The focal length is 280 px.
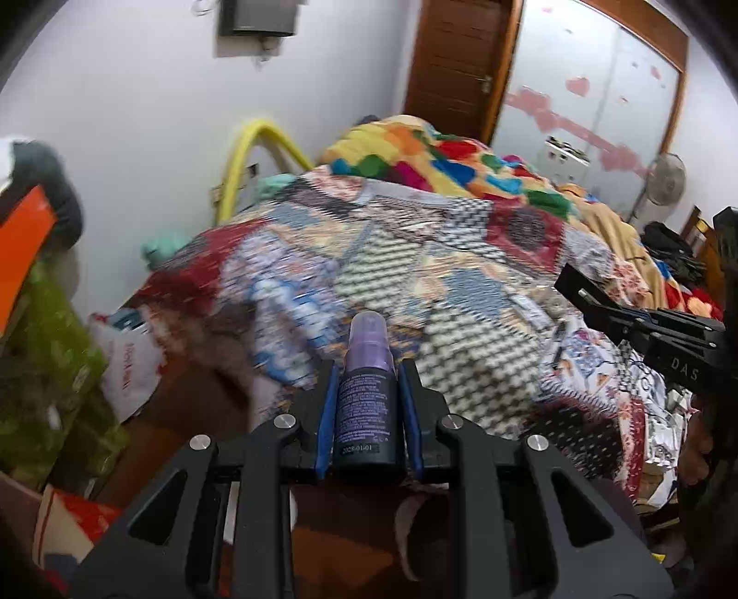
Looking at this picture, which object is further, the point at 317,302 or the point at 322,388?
the point at 317,302

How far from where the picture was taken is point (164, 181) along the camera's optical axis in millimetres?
796

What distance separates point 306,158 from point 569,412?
5.399ft

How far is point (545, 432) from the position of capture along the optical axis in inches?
13.28

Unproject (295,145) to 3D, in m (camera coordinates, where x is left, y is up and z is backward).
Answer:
(0.431, 0.879, -1.435)

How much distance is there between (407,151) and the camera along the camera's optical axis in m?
0.79

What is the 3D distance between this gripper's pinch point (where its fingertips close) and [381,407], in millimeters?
36

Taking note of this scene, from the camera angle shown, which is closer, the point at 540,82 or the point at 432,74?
the point at 540,82

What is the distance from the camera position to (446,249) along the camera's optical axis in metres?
0.56

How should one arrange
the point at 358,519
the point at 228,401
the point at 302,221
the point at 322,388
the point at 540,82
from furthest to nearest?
the point at 540,82 > the point at 228,401 > the point at 358,519 > the point at 302,221 > the point at 322,388

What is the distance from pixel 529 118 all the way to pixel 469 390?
2229 millimetres

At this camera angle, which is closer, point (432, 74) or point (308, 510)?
point (308, 510)

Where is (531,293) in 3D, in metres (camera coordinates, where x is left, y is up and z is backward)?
(-0.310, 0.007, -0.484)

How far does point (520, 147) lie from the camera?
1782mm

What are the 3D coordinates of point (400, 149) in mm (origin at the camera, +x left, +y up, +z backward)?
(-94, 453, -784)

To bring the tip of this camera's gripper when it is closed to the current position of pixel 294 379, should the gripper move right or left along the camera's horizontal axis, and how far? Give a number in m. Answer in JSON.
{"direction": "left", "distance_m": 0.104}

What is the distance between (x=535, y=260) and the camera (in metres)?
0.61

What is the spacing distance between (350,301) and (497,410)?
27.5 cm

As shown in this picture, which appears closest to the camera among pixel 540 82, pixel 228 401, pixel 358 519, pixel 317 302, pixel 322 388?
pixel 322 388

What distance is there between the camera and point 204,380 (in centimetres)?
76.0

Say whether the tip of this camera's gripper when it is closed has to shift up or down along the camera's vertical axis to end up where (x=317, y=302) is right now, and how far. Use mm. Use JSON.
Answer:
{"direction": "up", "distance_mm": 29}

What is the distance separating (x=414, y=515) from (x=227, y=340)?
1.904ft

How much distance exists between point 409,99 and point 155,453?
328.5cm

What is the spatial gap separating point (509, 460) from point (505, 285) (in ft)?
1.62

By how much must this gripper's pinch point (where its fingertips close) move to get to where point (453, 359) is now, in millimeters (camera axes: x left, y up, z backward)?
(-114, -50, -240)

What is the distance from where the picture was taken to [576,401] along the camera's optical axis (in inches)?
13.04

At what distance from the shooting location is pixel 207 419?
67.7 centimetres
